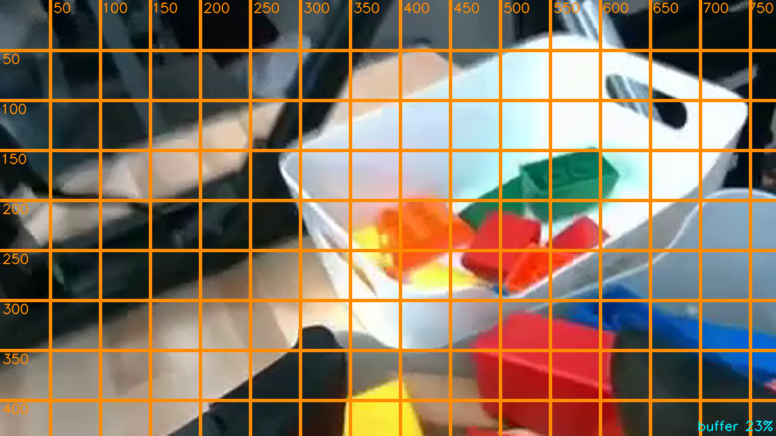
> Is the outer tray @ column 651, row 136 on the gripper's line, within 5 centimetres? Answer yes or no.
no
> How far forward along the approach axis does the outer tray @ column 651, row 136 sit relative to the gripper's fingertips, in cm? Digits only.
23.2
